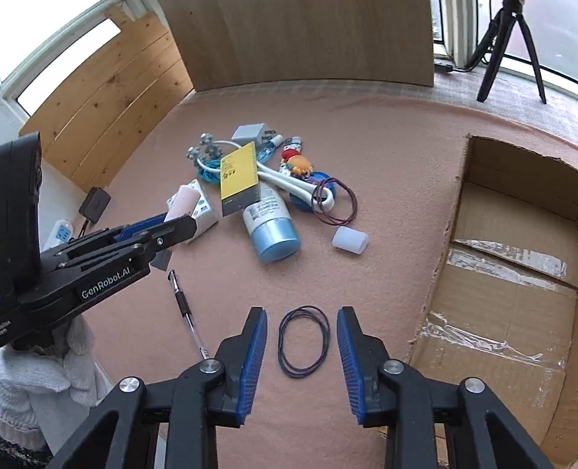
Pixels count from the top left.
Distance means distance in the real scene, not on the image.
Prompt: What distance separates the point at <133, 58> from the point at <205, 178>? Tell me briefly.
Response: Approximately 18.2 in.

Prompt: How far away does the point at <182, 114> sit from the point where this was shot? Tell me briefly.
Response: About 21.8 in from the camera.

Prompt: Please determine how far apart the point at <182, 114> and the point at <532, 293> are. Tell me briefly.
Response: My estimate is 27.0 in.

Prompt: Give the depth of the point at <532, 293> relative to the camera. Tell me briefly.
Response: Its depth is about 6.5 in.

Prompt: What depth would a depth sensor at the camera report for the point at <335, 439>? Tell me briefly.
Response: About 6.8 in.

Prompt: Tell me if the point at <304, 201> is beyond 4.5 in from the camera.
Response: Yep

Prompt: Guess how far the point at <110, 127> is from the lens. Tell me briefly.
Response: I'd say 19.4 in.

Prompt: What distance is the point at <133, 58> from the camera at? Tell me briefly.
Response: Estimated at 19.1 in.

